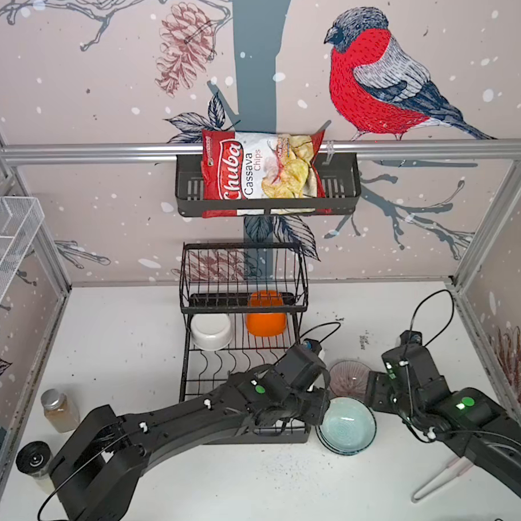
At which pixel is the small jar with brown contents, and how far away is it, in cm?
(60, 411), 87.8 cm
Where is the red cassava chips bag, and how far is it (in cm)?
(244, 174), 88.4 cm
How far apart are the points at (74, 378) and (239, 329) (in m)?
0.43
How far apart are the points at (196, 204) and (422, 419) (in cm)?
64.6
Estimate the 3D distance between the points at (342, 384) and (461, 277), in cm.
55.4
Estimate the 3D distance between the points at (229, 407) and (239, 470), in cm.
37.2
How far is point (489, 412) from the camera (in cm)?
54.1
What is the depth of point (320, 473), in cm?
88.1
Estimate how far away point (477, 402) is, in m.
0.55
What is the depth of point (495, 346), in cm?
111.9
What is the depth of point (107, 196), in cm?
106.2
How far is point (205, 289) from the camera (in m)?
1.17
